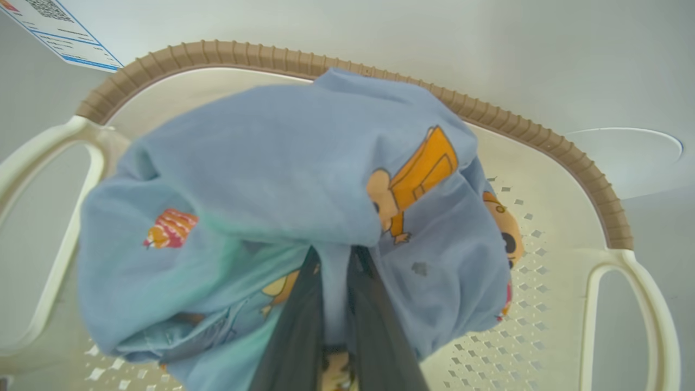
Question: Estimate the distance that separates pixel (523, 126) and pixel (179, 71). Give it in mm. Roughly is fine.
Answer: 181

Question: How far away does pixel (156, 74) sit from the point where this was shot? Give it in mm. Roughly is fine.
Answer: 131

Question: Tell me if pixel (607, 339) is nearer to the camera than 210 mm.
Answer: No.

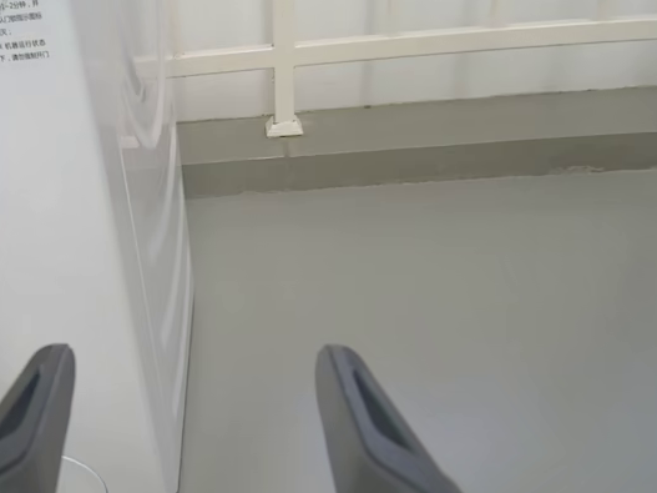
Question: Estimate the distance that separates pixel (564, 126) and pixel (156, 293). Give it in mm. Roughly is fine.
Answer: 949

Question: How far away does pixel (575, 125) sit from the point where this was shot? Give it in mm. Roughly is fine.
Answer: 1236

Question: Tell me if pixel (562, 18) is nearer to the camera than 500 mm.
Answer: No.

